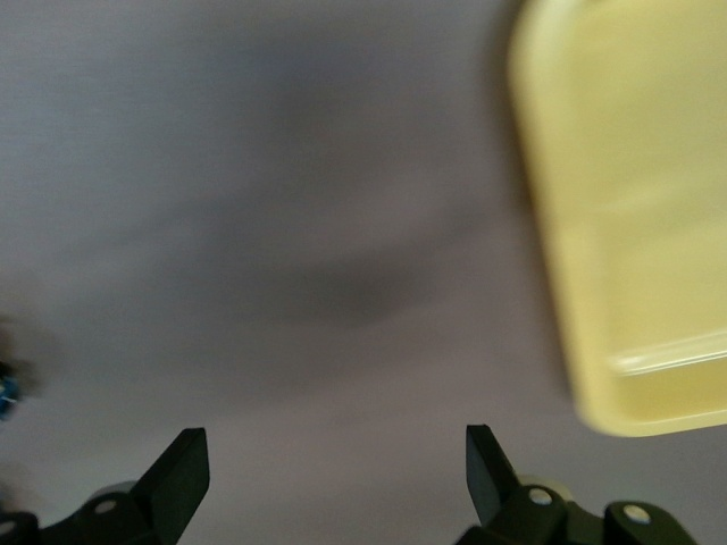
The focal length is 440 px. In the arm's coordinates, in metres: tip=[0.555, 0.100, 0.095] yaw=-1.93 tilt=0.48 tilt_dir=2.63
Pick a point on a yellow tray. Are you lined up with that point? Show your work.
Yellow tray: pixel (619, 80)
Spot straight below the gripper: (358, 281)
Gap right in the picture ≈ 0.112 m
Gap up in the picture ≈ 0.106 m
Picture right, in the arm's axes = (cos(yaw), sin(yaw)) = (cos(-1.93), sin(-1.93)) = (-0.352, -0.936)
Picture up, in the arm's axes = (-sin(yaw), cos(yaw)) = (0.936, -0.352)
Move = gap right × picture right + gap up × picture up = 0.112 × (-0.352, -0.936) + 0.106 × (0.936, -0.352) = (0.060, -0.142) m
Target = tip + move = (0.555, 0.100) + (0.060, -0.142) = (0.615, -0.042) m
Distance to move = √(0.060² + (-0.142)²) = 0.154 m
Lined up (within 0.02 m)? 0.154 ≥ 0.02, so no
